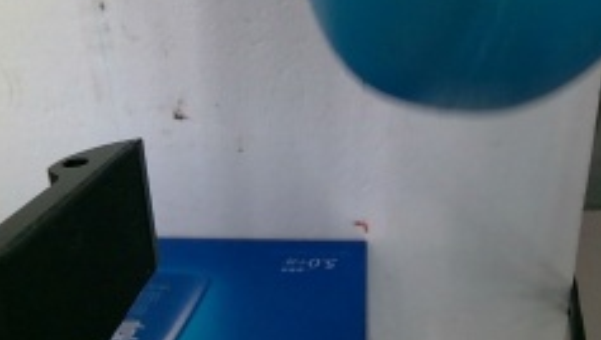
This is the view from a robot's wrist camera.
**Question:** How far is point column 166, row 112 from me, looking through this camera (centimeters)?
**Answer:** Around 35.2 cm

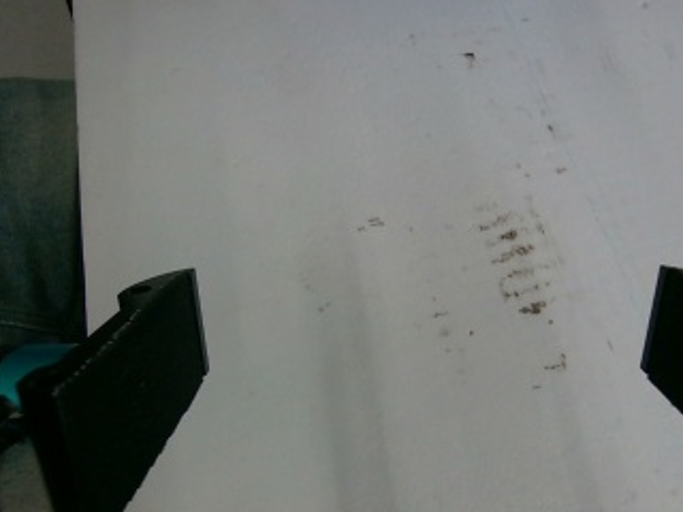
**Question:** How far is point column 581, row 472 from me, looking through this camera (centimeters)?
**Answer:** Around 23.1 cm

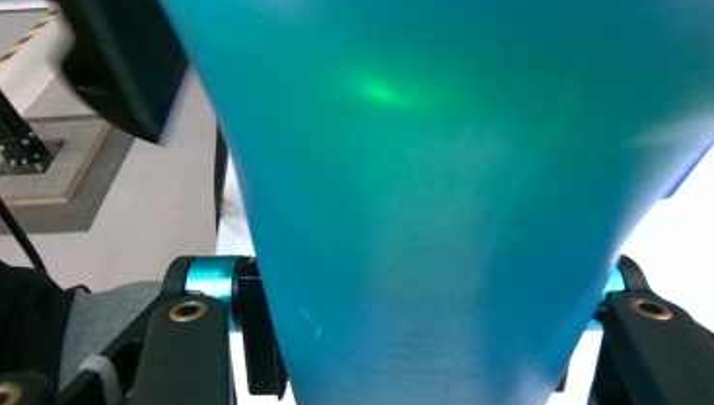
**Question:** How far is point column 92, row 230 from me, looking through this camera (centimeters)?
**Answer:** Around 129.9 cm

